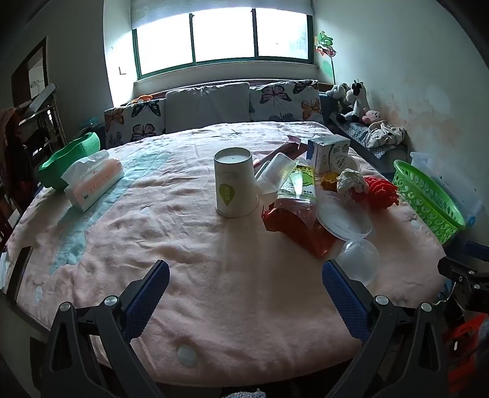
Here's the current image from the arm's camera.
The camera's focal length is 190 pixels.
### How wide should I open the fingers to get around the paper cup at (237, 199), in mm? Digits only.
54

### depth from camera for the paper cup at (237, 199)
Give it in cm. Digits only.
26.3

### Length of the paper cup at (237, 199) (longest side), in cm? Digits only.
10.2

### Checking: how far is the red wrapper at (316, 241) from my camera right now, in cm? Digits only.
22.1

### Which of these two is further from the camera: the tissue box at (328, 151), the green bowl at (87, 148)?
green bowl

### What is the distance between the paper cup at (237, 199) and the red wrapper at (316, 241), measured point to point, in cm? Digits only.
12.1

